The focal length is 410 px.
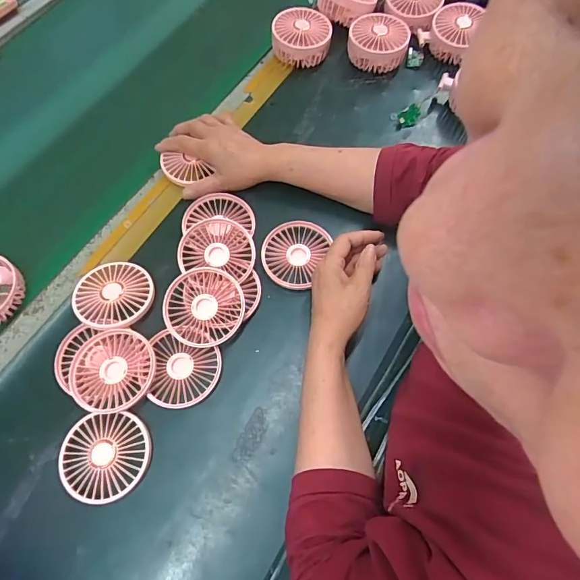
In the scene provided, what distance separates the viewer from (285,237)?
519 millimetres

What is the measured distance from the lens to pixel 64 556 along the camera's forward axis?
395 millimetres

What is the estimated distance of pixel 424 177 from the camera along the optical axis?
1.551 feet

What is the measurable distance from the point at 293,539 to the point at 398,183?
1.254 ft

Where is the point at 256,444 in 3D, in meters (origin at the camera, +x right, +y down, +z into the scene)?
(-0.035, 0.161, 0.429)

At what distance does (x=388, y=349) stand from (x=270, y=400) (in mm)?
146

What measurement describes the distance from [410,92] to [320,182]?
0.786ft

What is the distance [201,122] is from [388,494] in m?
0.487

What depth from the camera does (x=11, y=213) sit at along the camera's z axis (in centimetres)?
55.4

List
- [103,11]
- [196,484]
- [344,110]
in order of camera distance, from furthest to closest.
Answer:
[103,11] > [344,110] > [196,484]

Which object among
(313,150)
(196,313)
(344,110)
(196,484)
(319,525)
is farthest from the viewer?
(344,110)

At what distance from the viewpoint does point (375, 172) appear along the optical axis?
497mm

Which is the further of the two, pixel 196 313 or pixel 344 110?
pixel 344 110

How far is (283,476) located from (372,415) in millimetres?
112

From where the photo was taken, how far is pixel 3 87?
2.230 feet

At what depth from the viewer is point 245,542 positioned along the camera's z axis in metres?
0.398

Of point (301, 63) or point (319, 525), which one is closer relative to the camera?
point (319, 525)

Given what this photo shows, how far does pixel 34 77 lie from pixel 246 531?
78.6 centimetres

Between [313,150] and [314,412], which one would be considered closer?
[314,412]

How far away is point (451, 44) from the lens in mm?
610

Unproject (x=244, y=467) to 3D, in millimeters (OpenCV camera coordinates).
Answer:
(-46, 181, 421)

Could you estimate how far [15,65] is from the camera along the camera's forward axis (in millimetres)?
694

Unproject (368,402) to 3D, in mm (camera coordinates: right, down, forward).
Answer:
(85, 122, 447)
